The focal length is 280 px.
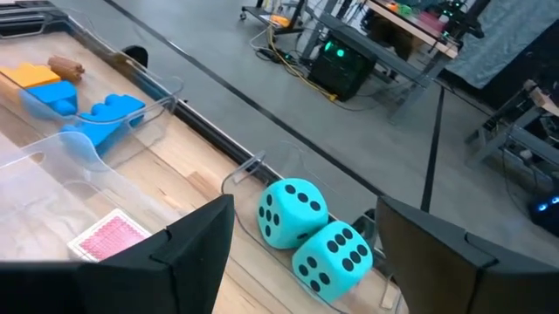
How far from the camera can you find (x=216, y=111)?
2031 mm

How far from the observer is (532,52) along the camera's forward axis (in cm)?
440.6

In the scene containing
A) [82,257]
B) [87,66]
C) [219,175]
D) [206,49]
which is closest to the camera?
[82,257]

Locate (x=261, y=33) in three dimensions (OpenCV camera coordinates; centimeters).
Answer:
(-20.3, -144.0, 328.4)

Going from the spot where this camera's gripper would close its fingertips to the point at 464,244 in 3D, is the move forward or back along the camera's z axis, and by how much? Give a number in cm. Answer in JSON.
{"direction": "back", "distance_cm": 4.2}

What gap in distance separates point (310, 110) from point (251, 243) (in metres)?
2.208

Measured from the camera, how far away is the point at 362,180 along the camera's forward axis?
2120mm

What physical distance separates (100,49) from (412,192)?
2271 mm

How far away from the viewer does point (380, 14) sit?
2689 millimetres

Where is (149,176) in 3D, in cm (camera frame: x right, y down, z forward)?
(-19.9, 2.9, 43.7)

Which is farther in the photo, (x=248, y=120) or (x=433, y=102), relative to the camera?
(x=433, y=102)

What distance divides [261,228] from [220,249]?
0.358 meters

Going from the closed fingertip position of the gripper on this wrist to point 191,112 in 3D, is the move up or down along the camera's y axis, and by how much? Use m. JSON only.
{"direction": "up", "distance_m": 0.105}

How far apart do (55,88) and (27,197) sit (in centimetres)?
18.2

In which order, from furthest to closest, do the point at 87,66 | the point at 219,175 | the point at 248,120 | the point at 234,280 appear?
the point at 248,120 → the point at 87,66 → the point at 219,175 → the point at 234,280

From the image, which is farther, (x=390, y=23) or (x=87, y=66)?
(x=390, y=23)

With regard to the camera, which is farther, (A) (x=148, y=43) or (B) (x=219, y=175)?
(A) (x=148, y=43)

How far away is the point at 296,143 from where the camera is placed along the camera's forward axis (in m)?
2.132

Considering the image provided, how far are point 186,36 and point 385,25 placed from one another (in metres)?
1.936

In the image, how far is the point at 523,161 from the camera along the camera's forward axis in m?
2.945

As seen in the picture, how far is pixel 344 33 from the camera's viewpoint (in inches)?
106.15

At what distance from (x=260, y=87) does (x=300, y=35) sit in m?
1.535

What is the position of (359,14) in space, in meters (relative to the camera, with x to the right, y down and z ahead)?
(0.847, -1.515, 2.983)

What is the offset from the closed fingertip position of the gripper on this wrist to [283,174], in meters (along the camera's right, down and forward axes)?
(-0.003, 0.010, 0.387)

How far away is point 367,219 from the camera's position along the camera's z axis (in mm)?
495

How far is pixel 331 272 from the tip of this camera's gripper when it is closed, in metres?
0.287

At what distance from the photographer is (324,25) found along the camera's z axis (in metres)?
2.849
